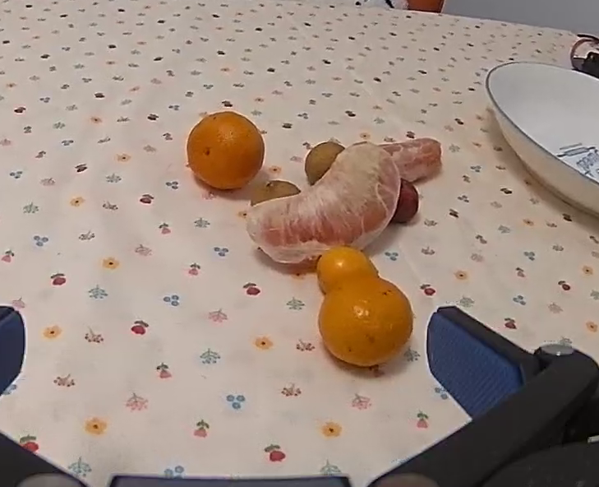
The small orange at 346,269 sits 28 cm from the camera.
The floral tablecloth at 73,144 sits 34 cm from the camera.
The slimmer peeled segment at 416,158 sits 36 cm from the camera.
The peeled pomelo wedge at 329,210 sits 29 cm from the camera.
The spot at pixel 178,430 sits 22 cm from the camera.
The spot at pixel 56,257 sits 27 cm from the camera.
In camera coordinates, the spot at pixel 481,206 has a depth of 37 cm.
